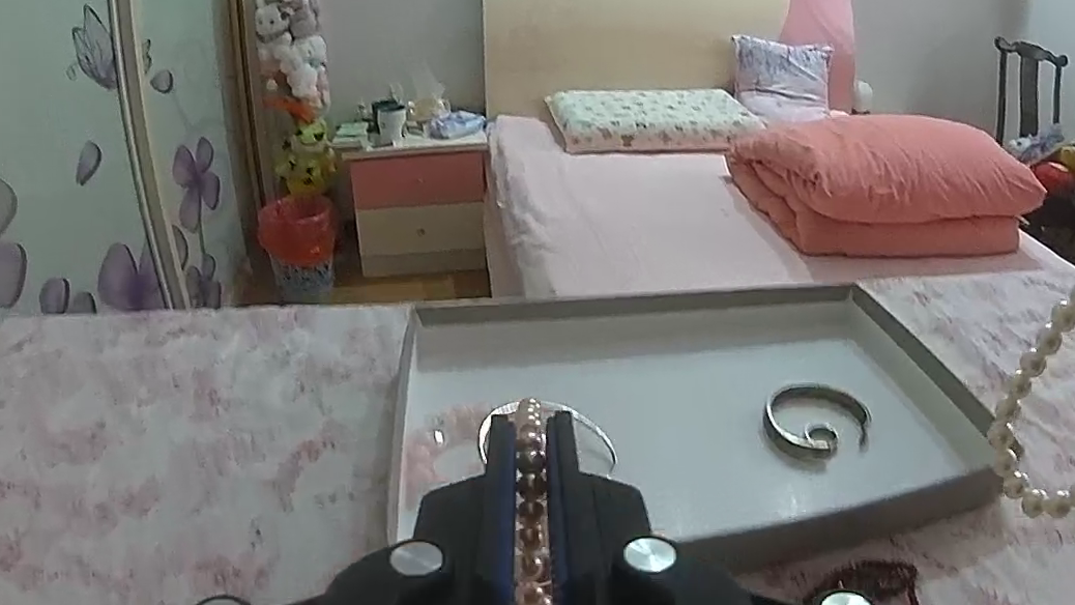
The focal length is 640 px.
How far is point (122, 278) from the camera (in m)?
1.262
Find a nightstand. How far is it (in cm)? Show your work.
Location: (419, 198)
Edge pixels: (413, 139), (425, 273)
Size in the image = sqrt((425 - 413)**2 + (273 - 139)**2) = 135 px
Physical size ~ 45.3 cm
Distance = focal length * physical size / size in the image = 640 * 45.3 / 135 = 214.8 cm
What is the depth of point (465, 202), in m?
2.035
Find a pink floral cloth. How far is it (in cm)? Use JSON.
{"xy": [97, 473], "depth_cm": 29.5}
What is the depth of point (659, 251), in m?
1.288
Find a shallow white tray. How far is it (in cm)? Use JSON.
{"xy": [678, 376], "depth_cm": 38.9}
